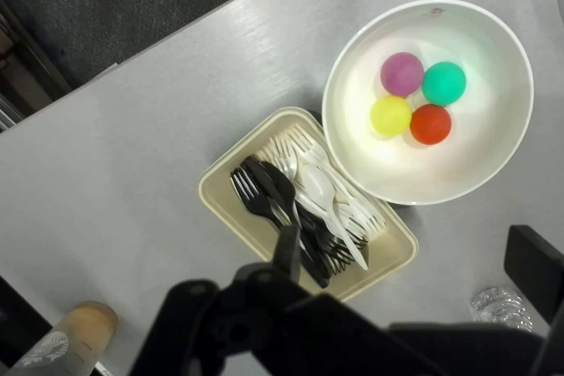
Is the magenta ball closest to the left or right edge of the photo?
right
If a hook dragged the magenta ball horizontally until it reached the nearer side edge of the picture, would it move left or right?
right
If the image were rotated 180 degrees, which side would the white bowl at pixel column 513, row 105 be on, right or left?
left
